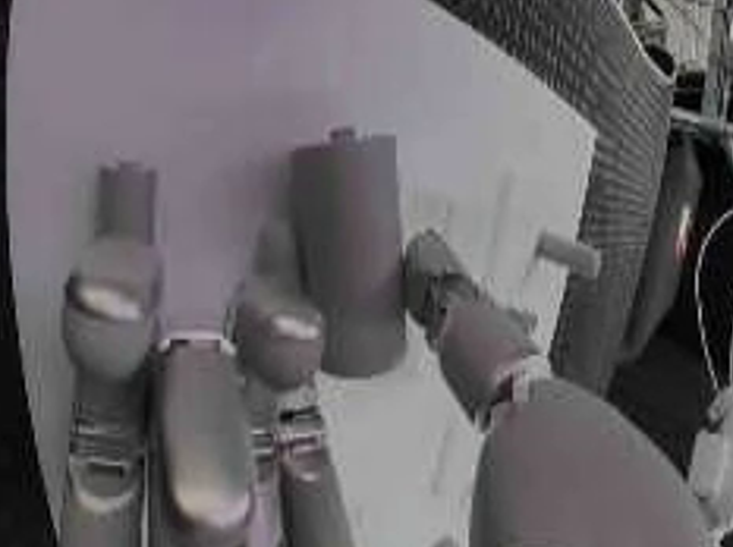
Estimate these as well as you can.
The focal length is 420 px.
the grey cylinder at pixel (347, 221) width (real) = 3.2 centimeters
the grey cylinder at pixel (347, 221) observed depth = 12.4 centimeters
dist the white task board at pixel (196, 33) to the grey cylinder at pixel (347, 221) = 6.3 centimeters
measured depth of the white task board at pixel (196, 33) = 10.1 centimeters
